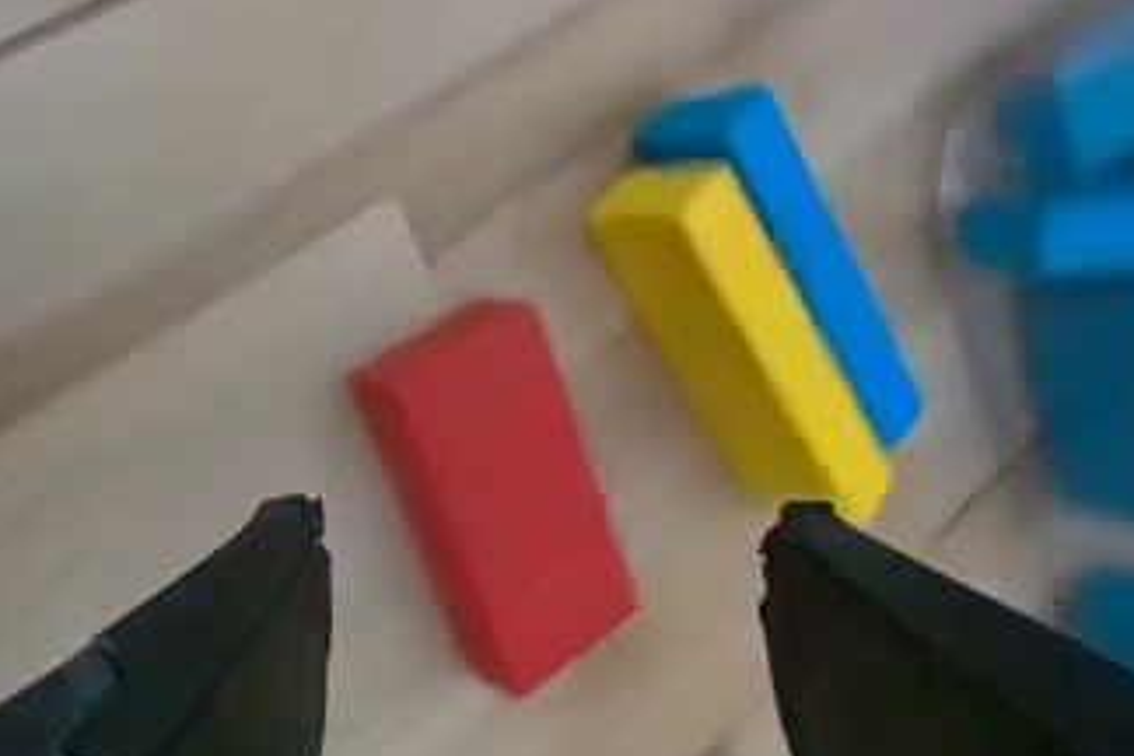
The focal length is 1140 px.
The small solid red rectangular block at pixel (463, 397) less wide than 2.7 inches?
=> Yes
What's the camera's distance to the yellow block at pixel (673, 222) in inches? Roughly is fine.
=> I'd estimate 8 inches.
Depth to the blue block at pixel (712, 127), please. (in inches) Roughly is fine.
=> Approximately 8 inches.
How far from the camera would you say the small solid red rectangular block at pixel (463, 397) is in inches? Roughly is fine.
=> It's roughly 7 inches from the lens.
